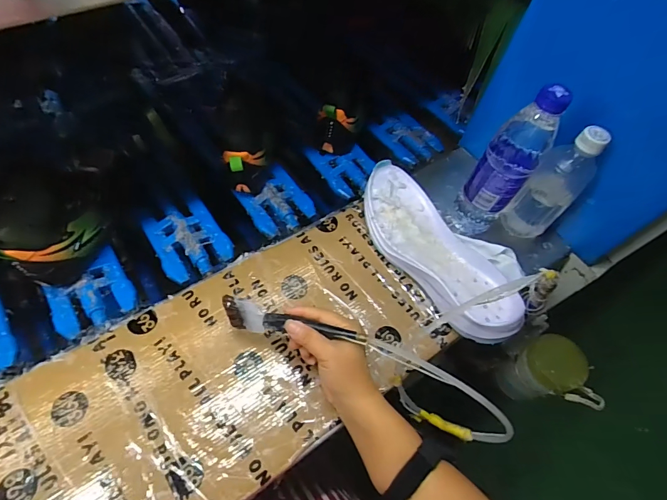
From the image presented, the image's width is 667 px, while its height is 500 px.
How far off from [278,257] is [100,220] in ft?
0.798

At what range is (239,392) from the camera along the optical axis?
0.430 meters

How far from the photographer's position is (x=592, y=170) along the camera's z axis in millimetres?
473

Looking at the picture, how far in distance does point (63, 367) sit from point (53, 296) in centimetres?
12.5

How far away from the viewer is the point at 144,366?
0.431m

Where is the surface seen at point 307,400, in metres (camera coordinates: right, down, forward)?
(-0.029, 0.166, 0.433)

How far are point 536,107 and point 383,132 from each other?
340mm

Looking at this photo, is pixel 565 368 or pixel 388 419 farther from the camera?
pixel 565 368

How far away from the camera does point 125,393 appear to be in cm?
41.5

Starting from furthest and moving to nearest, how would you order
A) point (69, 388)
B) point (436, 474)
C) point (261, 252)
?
point (261, 252)
point (69, 388)
point (436, 474)

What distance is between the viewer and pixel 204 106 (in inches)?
30.28

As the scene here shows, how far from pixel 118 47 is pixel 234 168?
0.506 m

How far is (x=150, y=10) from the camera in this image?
82.0 cm

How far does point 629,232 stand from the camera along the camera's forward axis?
50.3cm

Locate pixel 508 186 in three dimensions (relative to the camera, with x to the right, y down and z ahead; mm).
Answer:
(214, -78, 480)

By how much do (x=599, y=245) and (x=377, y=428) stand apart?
41.8 centimetres

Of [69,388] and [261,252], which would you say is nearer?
[69,388]

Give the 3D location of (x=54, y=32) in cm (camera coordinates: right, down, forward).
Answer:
(-48.6, -38.0, 68.1)

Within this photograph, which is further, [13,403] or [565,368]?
[565,368]

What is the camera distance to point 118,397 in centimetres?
41.3

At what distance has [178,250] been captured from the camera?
0.552m

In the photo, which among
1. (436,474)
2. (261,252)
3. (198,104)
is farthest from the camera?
(198,104)

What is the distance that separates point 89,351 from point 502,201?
0.528m
